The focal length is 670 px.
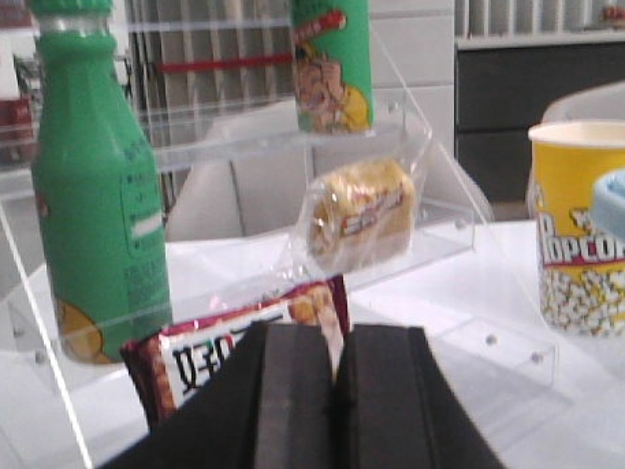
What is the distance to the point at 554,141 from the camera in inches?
21.91

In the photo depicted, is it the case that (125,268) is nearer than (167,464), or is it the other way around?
(167,464)

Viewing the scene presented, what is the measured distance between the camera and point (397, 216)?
1.575 feet

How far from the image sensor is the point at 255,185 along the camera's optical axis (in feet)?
3.500

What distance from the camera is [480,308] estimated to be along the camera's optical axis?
0.679 meters

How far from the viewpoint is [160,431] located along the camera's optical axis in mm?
82

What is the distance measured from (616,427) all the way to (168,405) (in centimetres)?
31.3

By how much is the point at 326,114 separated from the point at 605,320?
1.007 feet

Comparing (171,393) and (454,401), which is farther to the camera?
(171,393)

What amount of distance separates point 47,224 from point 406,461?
1.088 feet

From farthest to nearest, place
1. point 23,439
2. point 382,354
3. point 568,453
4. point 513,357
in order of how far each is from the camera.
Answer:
point 513,357 > point 23,439 > point 568,453 > point 382,354

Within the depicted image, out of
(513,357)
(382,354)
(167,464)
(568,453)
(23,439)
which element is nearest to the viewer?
(167,464)

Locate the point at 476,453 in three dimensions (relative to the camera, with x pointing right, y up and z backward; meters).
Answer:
(0.020, -0.027, -0.082)

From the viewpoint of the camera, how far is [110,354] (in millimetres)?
380

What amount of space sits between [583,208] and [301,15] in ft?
0.930

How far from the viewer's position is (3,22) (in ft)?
1.480

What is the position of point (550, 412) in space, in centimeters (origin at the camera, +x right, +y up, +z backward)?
(17.5, -13.0, -49.1)

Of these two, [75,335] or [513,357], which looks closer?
[75,335]

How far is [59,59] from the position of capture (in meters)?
0.348

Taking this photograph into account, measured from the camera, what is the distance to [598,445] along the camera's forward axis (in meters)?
0.450

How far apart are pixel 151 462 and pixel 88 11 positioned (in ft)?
1.027

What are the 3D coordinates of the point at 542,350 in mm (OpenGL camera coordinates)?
(199, -100, -577)

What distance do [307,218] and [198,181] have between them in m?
0.546
